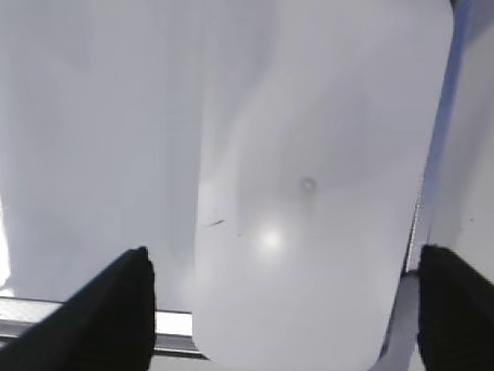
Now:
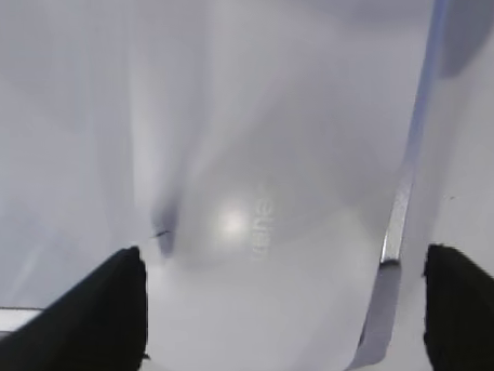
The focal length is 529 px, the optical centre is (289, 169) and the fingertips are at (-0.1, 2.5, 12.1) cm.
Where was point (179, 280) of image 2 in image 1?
[227, 271]
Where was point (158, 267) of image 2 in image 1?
[210, 256]
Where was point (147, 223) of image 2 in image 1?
[207, 211]
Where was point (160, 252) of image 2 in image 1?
[213, 241]
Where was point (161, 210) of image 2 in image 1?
[219, 200]
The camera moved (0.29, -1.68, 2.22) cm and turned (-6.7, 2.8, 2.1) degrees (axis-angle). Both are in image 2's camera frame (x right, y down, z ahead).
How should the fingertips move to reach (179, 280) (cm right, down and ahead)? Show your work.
In image 1: (227, 271)
Lens distortion: small
Corrected for the turn = (227, 271) rotated by (6.7, -2.8, -2.1) degrees = (204, 211)
Disparity in y = 211 − 280 = -69 px
Pixels from centre = 211 − 169 = 42 px
Depth = (focal length × move down − pixels from centre × move ahead) / disparity = (529 × (-1.68) − 42 × 2.22) / (-69) = (-888.72 − 93.24) / (-69) = -981.96 / (-69) = 14.2 cm
Right of the camera = (x − centre x) × depth / focal length = (179 − 289) × 14.2 / 529 = -3.0 cm
Down from the camera = (y − centre y) × depth / focal length = (280 − 169) × 14.2 / 529 = 3.0 cm
From the fingertips = (right, down, depth) − fingertips = (-3.0, 3.0, 14.2) − (-0.1, 2.5, 12.1) = (-2.9, 0.5, 2.1) cm
Is that point where the fingertips would close? no
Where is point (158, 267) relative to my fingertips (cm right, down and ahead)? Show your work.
In image 1: (210, 256)
Lens distortion: small
Corrected for the turn = (210, 256) rotated by (6.7, -2.8, -2.1) degrees = (187, 197)
Disparity in y = 197 − 267 = -70 px
Pixels from centre = 197 − 169 = 28 px
Depth = (focal length × move down − pixels from centre × move ahead) / disparity = (529 × (-1.68) − 28 × 2.22) / (-70) = (-888.72 − 62.16) / (-70) = -950.88 / (-70) = 13.6 cm
Right of the camera = (x − centre x) × depth / focal length = (158 − 289) × 13.6 / 529 = -3.4 cm
Down from the camera = (y − centre y) × depth / focal length = (267 − 169) × 13.6 / 529 = 2.5 cm
From the fingertips = (right, down, depth) − fingertips = (-3.4, 2.5, 13.6) − (-0.1, 2.5, 12.1) = (-3.3, 0.0, 1.5) cm
Is that point where the fingertips would close? maybe
